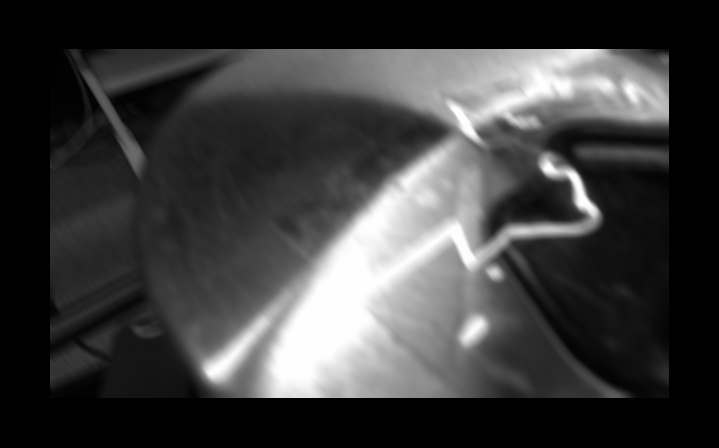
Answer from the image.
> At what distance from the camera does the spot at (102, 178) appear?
1.37 m
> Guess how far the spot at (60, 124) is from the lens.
1.54 m
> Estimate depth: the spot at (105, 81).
1.28 m
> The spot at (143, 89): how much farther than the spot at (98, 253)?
0.54 m
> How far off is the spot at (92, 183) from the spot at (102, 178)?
0.04 m
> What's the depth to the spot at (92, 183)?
1.35 m
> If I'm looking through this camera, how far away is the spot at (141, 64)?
1.36 m
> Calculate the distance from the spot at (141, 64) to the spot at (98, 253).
0.75 m
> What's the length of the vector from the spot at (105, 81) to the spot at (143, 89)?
0.44 m
